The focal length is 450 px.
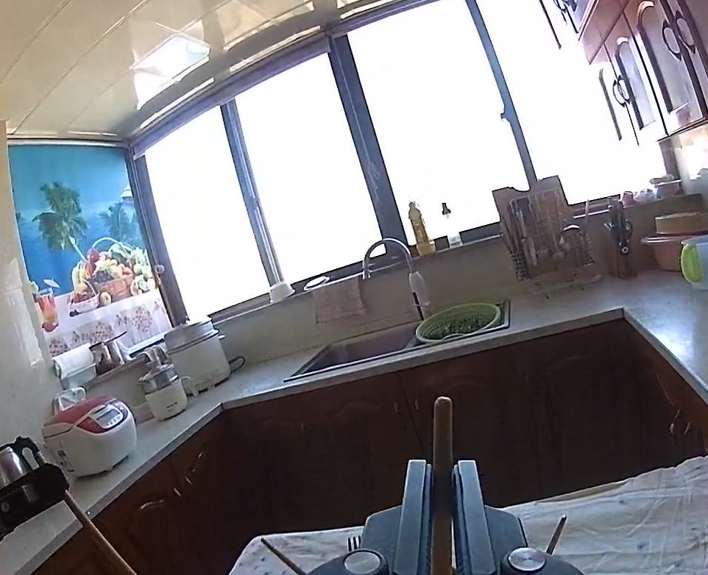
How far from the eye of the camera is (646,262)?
1459 millimetres

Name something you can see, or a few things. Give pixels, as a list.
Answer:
- fork [355,542]

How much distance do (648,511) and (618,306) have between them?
870 millimetres

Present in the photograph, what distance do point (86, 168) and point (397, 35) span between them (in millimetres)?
1709

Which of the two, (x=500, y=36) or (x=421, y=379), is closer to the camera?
(x=421, y=379)

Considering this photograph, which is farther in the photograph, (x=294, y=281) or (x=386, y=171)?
(x=294, y=281)

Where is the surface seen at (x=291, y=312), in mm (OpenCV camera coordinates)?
(-292, 114, 2115)

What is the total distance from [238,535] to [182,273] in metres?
1.543

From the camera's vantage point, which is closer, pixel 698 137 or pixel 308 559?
pixel 308 559

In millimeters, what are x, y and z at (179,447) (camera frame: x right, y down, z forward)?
(-605, 505, 1378)

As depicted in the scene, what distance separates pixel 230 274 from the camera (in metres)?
2.408

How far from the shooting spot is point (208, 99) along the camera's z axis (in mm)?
2256

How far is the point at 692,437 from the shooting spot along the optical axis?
2.156ft

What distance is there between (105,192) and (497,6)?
2.179 metres

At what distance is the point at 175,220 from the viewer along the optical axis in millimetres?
2472

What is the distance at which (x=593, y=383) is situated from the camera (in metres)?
1.189

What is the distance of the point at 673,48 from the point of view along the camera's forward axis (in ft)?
2.541

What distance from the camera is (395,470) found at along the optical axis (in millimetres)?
1450
